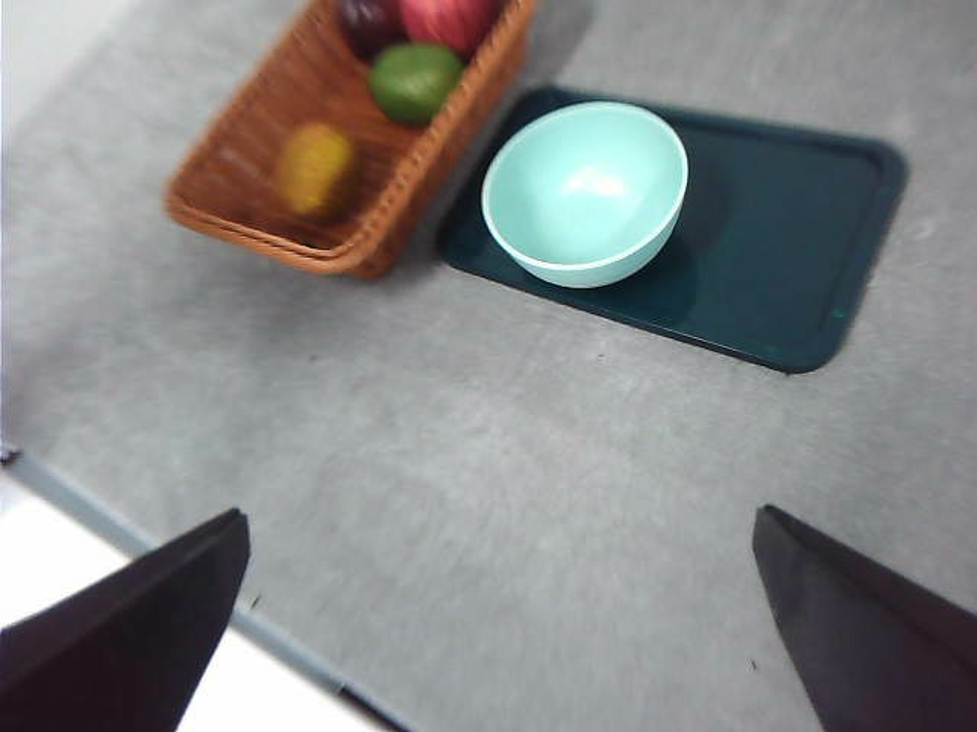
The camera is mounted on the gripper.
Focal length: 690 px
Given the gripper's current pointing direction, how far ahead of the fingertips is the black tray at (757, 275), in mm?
291 millimeters
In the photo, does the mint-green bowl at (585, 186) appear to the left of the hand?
no
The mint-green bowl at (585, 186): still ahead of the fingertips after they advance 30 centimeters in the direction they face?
yes
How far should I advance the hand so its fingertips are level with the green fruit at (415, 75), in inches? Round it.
16 inches
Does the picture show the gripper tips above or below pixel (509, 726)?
above
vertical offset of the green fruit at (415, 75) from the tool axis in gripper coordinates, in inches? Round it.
up 3 inches
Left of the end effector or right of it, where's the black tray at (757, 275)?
right
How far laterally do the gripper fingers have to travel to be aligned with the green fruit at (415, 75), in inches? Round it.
left 2 inches
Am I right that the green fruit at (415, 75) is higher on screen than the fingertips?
yes
